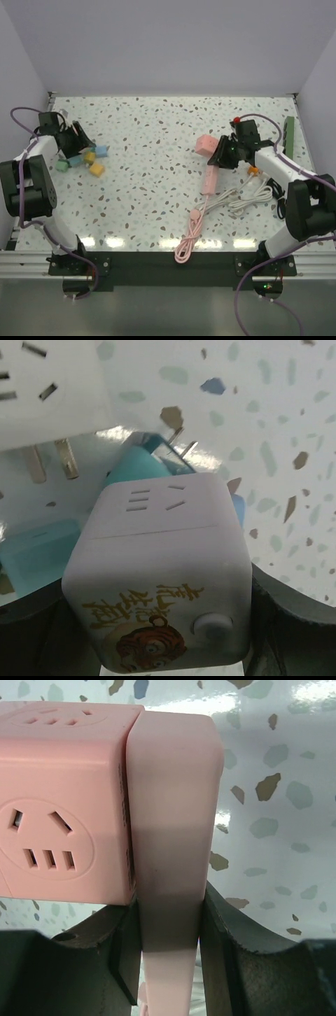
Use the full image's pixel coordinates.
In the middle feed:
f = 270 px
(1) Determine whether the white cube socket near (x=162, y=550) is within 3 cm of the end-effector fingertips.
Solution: no
